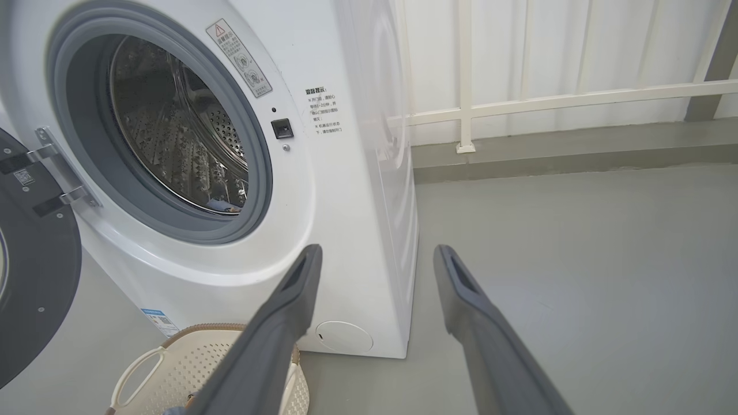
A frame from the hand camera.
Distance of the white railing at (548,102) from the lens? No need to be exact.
97 centimetres
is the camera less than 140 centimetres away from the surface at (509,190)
yes
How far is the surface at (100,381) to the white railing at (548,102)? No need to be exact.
150 centimetres
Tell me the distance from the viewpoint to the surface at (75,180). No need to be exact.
43 centimetres
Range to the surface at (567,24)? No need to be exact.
87 centimetres
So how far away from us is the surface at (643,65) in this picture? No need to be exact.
90 centimetres
